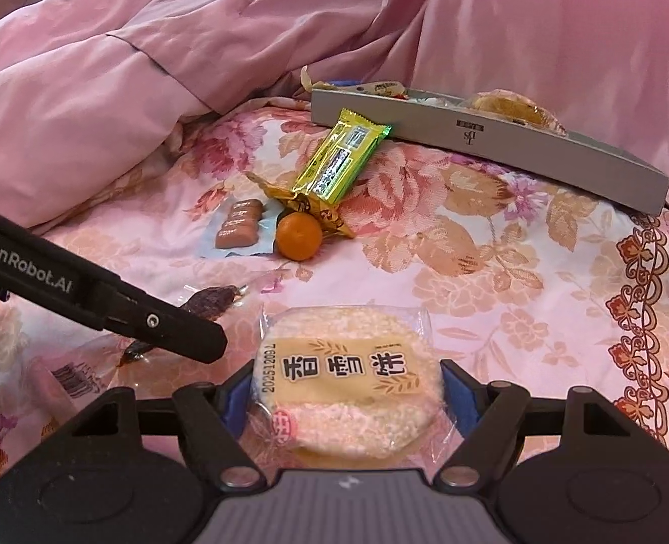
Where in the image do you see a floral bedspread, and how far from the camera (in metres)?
(523, 250), 0.267 metres

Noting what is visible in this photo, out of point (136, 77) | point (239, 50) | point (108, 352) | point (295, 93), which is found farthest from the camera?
point (295, 93)

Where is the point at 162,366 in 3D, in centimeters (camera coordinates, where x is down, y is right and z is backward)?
(5.0, -9.2, -18.1)

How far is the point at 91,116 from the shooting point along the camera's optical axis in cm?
28.1

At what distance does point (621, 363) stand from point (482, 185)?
0.175m

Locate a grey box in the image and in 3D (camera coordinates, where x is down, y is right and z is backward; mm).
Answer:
(500, 148), at (-102, 134, -272)

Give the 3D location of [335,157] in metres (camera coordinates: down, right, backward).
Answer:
(-0.101, 0.000, -0.323)

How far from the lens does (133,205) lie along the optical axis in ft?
1.154

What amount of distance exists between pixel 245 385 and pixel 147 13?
69.6 cm

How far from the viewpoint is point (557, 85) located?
1.344 ft

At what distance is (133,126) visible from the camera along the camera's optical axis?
32.1cm

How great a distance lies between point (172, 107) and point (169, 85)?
27mm

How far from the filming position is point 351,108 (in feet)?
1.080

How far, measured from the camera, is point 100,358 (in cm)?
17.7

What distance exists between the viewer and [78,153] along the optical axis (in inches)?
10.99

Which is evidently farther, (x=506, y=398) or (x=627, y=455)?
(x=506, y=398)

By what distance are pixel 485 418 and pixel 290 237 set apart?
0.219m

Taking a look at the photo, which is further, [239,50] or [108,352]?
[239,50]

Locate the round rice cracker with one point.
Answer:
[347,381]

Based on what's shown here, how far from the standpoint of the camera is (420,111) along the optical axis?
29.4cm
